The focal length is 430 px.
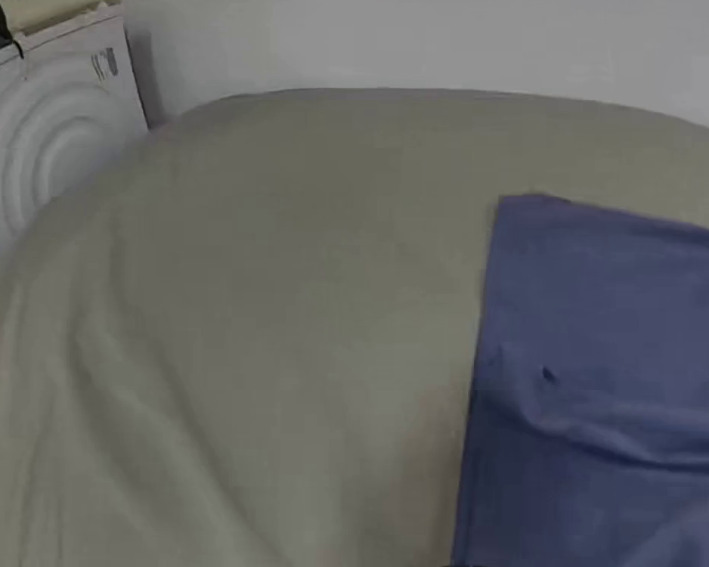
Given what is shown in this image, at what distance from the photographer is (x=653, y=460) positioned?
0.150 meters

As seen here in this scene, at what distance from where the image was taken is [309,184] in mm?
464

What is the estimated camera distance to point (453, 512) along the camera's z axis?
16.1cm

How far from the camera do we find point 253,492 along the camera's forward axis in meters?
0.187

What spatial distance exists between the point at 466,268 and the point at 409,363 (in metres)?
0.098

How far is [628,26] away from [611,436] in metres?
0.935

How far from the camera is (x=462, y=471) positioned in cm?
17.6

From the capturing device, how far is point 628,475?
0.149 meters

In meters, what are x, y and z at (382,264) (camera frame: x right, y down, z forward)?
(0.020, -0.014, 0.318)

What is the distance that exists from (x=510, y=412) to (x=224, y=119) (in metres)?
0.852

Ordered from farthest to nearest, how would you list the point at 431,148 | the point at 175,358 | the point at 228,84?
1. the point at 228,84
2. the point at 431,148
3. the point at 175,358

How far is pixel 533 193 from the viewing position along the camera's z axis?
378 millimetres

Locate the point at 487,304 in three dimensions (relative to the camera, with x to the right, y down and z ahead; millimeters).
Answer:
(83, 12, 261)

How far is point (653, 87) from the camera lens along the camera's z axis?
2.436ft

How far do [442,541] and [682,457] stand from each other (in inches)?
4.84

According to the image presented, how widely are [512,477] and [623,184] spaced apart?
0.382m

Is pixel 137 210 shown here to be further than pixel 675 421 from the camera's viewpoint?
Yes

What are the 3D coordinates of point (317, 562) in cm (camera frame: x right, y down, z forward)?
(-2.2, 11.4, 15.5)

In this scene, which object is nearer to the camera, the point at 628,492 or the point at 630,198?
the point at 628,492

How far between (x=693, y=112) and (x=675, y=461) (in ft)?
3.171

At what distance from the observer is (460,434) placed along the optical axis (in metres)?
0.192

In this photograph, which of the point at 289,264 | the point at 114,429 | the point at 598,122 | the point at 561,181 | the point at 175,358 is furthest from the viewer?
the point at 598,122

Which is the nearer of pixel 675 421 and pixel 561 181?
pixel 675 421
